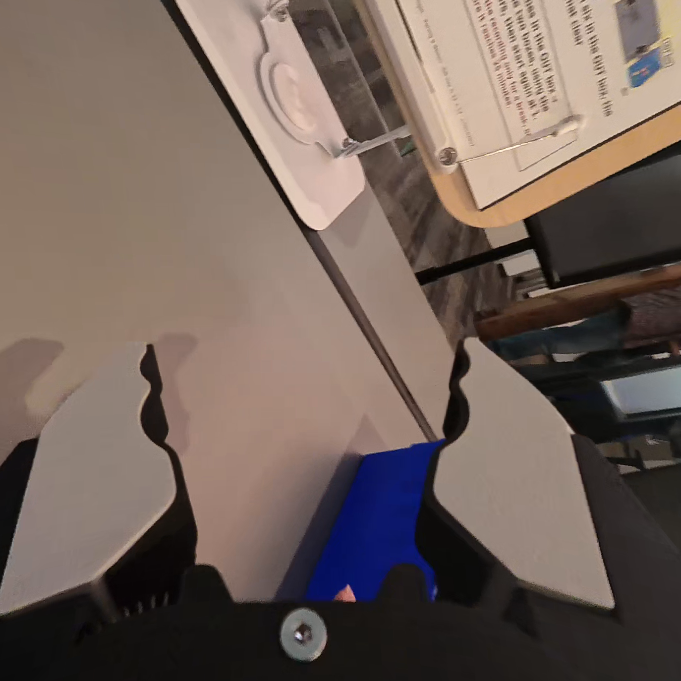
**Check whether the distance from the camera to the white base plate at (271, 86) exceeds 0.21 meters.**
yes

**depth check: the dark monitor at (647, 199) vs the blue bin at (369, 524), which is farther**
The dark monitor sits farther back.

**How much is the distance from the white base plate at (271, 86) to the board at (554, 35) (m)?**
Close to 0.222 meters.

**the spot at (188, 408) further from lens than the spot at (588, 639)**
yes

